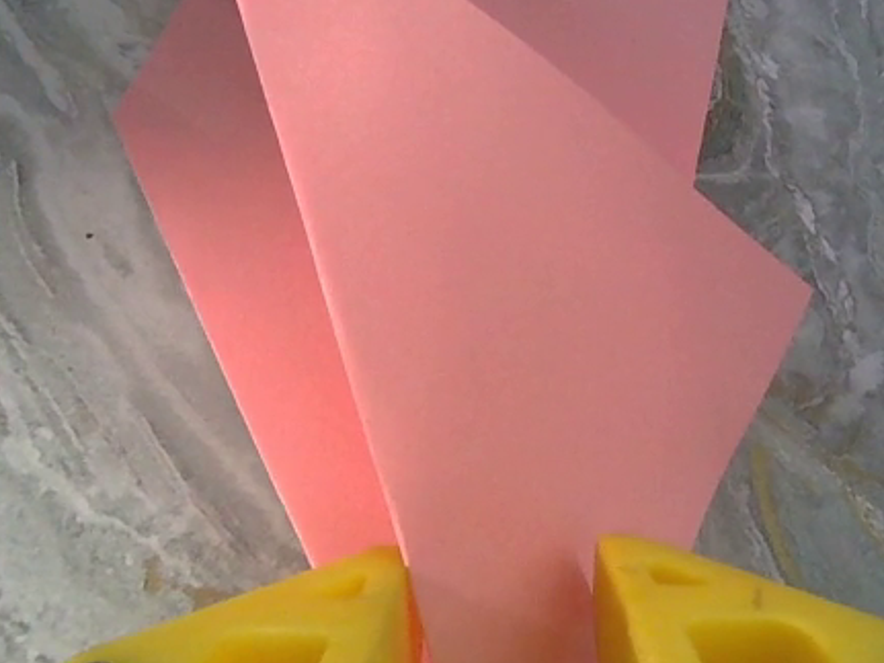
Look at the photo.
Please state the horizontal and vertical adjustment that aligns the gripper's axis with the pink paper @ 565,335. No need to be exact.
It's 1 cm right and 2 cm up.
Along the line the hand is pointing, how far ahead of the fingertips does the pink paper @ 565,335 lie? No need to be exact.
2 cm in the pointing direction.
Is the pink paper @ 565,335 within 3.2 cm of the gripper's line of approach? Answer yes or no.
Yes.
